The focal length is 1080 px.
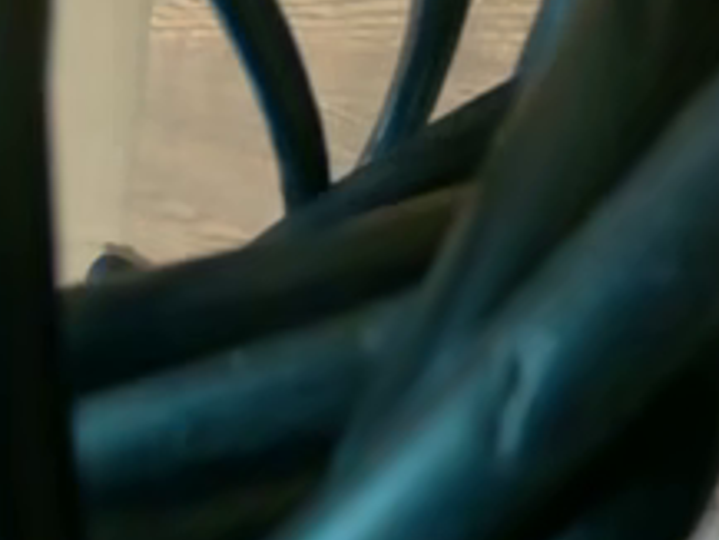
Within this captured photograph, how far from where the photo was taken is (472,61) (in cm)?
47.9

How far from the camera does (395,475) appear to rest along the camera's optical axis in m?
0.073

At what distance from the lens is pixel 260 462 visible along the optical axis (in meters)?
0.079

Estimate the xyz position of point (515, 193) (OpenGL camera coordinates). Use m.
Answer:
(0.011, 0.006, -0.081)

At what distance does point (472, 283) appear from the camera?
79 millimetres

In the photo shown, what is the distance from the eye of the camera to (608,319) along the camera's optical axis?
7.5cm

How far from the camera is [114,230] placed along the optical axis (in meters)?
0.940

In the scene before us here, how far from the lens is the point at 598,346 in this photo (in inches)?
2.92

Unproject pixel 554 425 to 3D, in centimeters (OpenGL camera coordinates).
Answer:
(1.2, -1.0, -7.3)

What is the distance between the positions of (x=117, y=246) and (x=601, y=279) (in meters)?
0.892

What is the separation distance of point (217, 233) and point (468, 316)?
67.4 cm

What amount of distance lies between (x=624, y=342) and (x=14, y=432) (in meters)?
0.040

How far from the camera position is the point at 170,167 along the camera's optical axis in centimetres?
83.8

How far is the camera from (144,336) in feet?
0.269

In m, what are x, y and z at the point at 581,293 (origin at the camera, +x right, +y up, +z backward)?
(0.014, -0.001, -0.075)

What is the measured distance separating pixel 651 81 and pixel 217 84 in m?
0.694
